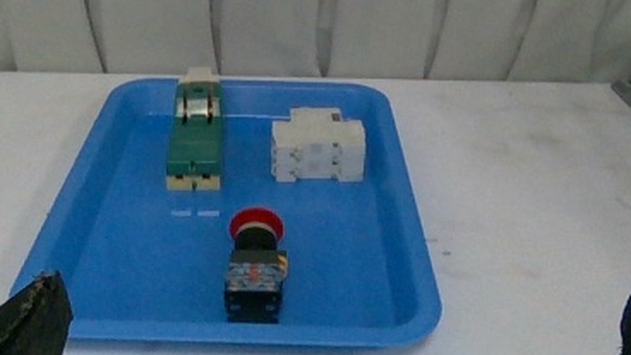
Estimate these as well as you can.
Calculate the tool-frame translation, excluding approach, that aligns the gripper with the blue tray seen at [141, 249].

0.104 m left / 0.252 m down

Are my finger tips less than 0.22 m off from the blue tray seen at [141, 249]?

no

